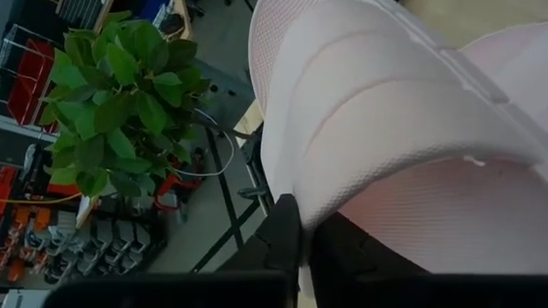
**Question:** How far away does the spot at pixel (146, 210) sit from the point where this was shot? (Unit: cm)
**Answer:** 316.9 cm.

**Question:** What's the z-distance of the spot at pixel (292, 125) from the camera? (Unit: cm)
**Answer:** 11.3 cm.

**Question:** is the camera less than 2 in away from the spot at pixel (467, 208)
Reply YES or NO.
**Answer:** NO.

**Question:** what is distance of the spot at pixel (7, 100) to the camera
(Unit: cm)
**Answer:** 399.2 cm.

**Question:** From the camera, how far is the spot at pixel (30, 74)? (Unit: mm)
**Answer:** 3895 mm.

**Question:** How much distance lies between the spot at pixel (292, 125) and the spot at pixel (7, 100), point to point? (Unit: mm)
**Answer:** 5206 mm.

